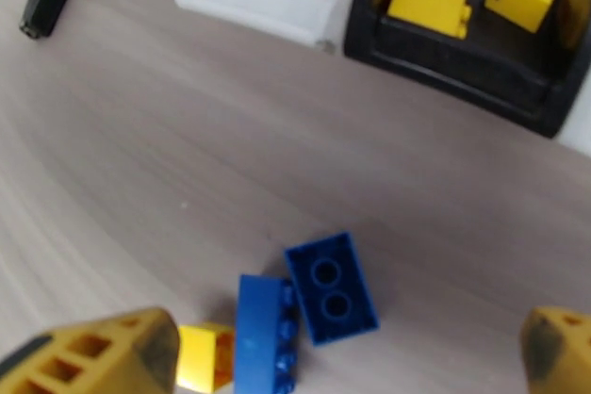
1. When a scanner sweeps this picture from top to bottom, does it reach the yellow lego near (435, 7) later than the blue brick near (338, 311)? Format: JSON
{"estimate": "no"}
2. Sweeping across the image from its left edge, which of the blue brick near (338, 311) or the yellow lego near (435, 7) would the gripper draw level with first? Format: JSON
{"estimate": "the blue brick"}
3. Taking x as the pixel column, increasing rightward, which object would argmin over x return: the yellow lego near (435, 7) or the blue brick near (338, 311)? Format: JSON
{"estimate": "the blue brick"}
